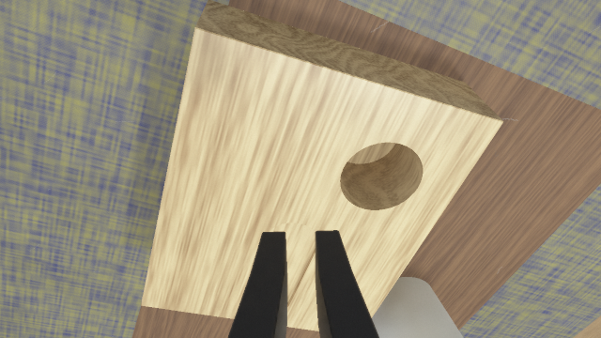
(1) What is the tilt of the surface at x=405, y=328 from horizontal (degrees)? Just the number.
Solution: 81
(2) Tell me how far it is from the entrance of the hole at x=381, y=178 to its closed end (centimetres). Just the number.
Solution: 5.4
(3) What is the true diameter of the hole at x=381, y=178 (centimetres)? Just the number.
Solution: 5.1
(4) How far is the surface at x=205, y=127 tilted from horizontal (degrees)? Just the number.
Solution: 0
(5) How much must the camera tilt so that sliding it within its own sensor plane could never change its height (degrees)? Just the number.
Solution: 35
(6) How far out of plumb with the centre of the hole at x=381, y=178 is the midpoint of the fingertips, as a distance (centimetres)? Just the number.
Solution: 6.9
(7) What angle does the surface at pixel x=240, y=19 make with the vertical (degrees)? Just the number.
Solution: 0
